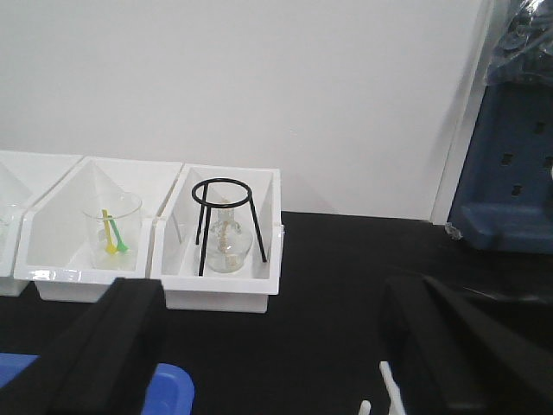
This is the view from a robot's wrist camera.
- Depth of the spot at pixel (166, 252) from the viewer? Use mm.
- 525 millimetres.
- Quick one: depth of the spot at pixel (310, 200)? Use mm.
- About 785 millimetres.
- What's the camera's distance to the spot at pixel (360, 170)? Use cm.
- Around 75.6 centimetres.
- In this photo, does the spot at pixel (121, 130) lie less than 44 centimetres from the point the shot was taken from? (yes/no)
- no
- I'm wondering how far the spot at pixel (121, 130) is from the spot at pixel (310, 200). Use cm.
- That's roughly 35.1 centimetres.
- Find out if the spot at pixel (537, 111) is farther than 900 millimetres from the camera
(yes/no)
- no
